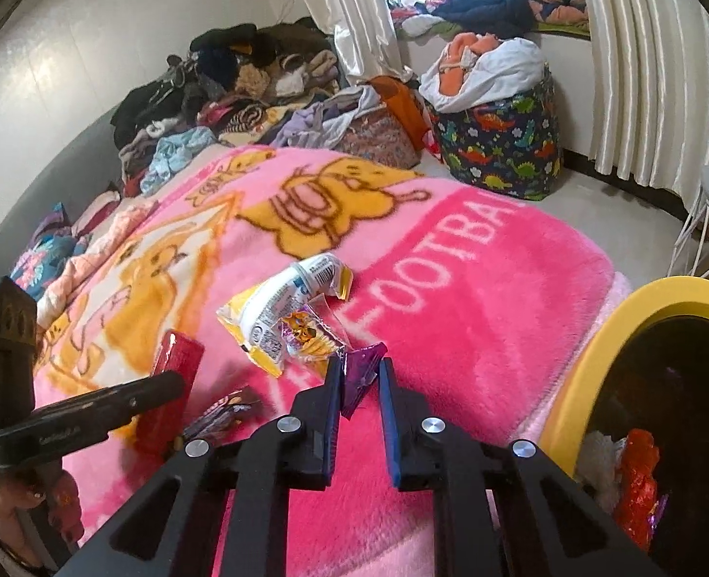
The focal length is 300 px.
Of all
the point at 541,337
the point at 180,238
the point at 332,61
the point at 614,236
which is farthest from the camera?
the point at 332,61

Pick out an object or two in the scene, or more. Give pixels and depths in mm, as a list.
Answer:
- yellow-rimmed bin (606,334): 114 mm
- purple wrapper (360,375): 120 mm

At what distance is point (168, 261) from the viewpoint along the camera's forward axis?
374mm

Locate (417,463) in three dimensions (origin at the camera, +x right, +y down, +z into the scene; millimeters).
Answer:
(16, 45, 66)

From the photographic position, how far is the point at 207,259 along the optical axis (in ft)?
1.03

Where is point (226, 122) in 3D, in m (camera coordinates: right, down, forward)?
(-0.699, -0.899, 1.332)

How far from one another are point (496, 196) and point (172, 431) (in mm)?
344

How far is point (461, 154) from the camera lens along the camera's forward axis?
1.03 meters

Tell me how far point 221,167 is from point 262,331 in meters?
0.63

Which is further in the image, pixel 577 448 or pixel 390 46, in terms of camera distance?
pixel 390 46

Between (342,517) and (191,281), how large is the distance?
0.28 meters

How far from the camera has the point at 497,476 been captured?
62mm

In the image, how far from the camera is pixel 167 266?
1.195 feet

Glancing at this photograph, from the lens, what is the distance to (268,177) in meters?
0.45

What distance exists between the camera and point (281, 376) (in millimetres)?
195

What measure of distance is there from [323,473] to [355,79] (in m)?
1.82

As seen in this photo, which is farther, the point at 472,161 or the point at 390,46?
the point at 390,46

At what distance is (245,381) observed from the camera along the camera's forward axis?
0.20m
